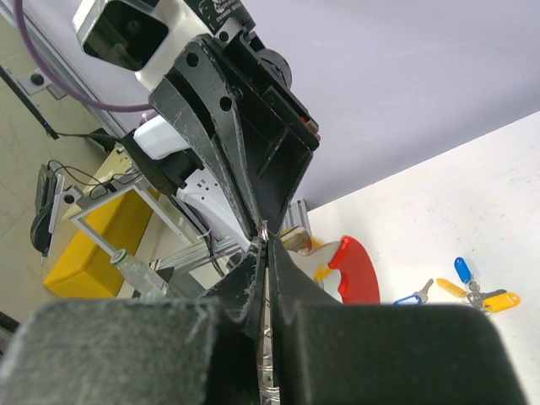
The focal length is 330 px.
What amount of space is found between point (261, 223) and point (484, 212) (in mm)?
592

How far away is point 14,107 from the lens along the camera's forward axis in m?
2.65

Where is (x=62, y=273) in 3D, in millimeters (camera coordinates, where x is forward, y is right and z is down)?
(2401, -1545, 510)

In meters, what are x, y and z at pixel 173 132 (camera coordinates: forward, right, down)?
(0.440, -0.132, -0.097)

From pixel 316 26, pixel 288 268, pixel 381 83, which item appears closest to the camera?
pixel 288 268

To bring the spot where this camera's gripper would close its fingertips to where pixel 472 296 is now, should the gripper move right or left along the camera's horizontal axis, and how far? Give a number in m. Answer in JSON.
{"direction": "right", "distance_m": 0.310}

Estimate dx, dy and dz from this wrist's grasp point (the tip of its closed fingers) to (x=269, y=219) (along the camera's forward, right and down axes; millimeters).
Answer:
(22, 1, -10)

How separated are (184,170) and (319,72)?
14.90 inches

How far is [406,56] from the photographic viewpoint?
0.70 meters

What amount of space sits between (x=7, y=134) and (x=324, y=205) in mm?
2810

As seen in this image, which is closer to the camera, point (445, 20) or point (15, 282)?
point (445, 20)

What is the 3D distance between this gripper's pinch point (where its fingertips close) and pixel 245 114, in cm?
9.3

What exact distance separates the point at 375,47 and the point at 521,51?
323 mm

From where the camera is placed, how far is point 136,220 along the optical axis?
2886 mm

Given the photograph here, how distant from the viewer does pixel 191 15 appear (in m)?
0.22

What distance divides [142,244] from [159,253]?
0.35 m

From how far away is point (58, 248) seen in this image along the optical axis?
2629mm

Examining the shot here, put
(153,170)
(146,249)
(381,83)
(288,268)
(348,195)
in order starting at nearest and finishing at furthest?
1. (288,268)
2. (153,170)
3. (381,83)
4. (348,195)
5. (146,249)

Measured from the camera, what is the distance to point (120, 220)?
2.71 m

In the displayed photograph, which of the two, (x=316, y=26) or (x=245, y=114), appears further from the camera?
(x=316, y=26)

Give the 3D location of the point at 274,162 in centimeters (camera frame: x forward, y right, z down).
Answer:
(20.2, 0.2, -2.6)

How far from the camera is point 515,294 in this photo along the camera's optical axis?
0.47 metres

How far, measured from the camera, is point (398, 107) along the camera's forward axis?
2.533 ft

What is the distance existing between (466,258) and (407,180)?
0.855 feet

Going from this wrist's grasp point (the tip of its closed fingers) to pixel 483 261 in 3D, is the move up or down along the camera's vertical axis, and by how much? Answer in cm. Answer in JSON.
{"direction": "down", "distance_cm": 7.6}

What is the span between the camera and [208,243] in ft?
3.07

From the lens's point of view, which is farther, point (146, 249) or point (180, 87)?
point (146, 249)
